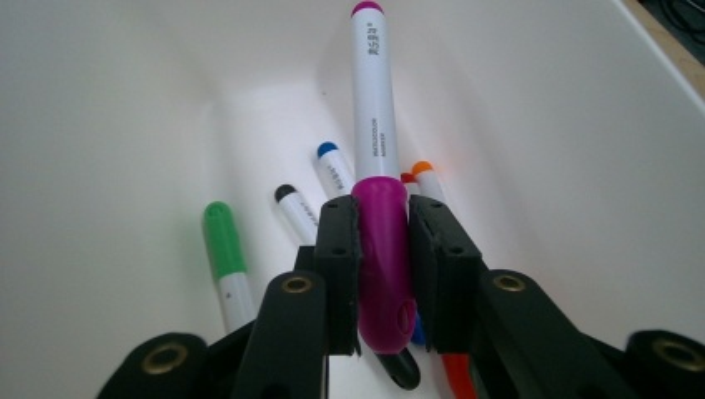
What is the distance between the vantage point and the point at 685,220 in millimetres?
111

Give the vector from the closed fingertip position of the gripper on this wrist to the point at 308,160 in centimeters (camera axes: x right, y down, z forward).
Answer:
(-3.8, -3.3, 13.2)

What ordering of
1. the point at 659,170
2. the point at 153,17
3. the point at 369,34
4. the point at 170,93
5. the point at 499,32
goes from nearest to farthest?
the point at 659,170 < the point at 369,34 < the point at 499,32 < the point at 153,17 < the point at 170,93

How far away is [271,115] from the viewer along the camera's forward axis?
25.6 cm

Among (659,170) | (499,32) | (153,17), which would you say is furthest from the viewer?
(153,17)

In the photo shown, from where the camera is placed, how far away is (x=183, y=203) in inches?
8.39

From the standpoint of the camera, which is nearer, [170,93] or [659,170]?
[659,170]

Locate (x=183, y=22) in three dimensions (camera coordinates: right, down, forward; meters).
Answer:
(-0.096, -0.101, 0.205)

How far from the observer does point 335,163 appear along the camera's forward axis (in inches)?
9.20

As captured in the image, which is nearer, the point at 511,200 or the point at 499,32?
the point at 499,32

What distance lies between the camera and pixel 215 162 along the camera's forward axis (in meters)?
0.236

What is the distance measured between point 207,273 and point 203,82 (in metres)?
0.126

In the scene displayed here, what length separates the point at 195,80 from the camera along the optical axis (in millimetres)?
234

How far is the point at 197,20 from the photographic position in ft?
0.678

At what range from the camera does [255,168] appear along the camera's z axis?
0.238 metres

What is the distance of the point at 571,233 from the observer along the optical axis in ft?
0.520

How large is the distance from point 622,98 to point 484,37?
0.081 metres

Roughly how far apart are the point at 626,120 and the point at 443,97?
0.120m

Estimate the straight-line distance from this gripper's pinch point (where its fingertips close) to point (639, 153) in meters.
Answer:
0.091

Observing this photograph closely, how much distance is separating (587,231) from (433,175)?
9.9 centimetres

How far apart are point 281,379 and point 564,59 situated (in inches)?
6.02

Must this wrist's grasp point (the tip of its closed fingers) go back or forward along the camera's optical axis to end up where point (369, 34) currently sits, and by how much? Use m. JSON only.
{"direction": "forward", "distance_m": 0.036}

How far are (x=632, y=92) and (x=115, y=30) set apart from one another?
0.211 m

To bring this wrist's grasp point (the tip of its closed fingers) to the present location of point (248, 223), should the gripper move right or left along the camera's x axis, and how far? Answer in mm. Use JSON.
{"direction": "left", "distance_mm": 72}

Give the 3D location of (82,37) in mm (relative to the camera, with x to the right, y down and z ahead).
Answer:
(-108, -65, 144)

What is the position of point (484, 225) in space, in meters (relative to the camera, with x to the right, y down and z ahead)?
(0.080, 0.016, 0.218)
